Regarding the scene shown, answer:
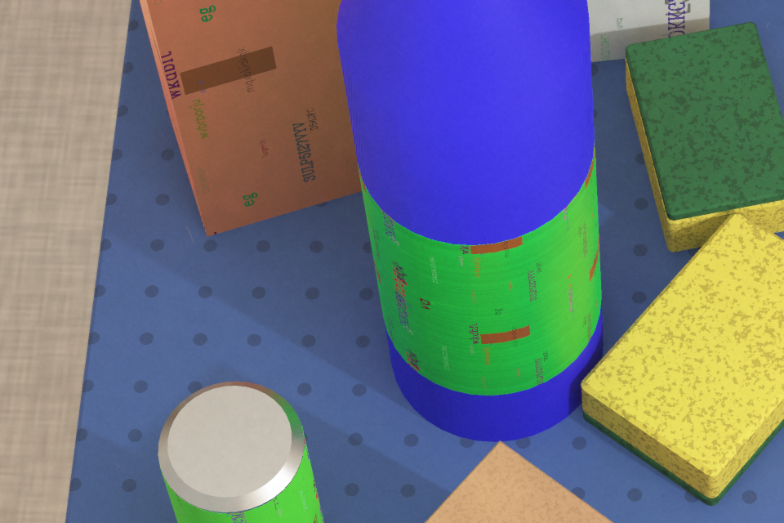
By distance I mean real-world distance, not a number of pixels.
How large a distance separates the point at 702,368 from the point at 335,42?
0.195 m

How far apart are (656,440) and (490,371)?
0.073m

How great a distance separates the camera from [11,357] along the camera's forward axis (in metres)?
2.256

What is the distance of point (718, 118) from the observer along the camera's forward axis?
1268 millimetres

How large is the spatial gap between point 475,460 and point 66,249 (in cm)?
110.7

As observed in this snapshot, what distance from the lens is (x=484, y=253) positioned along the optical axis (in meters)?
1.108

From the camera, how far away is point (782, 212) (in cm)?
126.0

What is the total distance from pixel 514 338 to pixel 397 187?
0.106 metres

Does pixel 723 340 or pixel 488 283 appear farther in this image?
pixel 723 340

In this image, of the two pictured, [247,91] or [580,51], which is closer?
[580,51]

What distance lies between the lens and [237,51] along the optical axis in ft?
3.909

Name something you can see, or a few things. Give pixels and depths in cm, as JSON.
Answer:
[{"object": "sponge", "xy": [701, 365], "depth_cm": 121.3}]

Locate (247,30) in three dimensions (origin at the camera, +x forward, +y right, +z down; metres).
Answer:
(1.182, -0.056, -0.090)

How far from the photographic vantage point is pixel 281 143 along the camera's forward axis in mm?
1253

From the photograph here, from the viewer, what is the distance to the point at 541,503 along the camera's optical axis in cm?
113.7

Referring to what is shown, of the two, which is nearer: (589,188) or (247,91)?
(589,188)

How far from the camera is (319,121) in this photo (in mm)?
1248

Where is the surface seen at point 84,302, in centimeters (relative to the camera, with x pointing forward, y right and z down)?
(227.5, -23.0, 3.1)
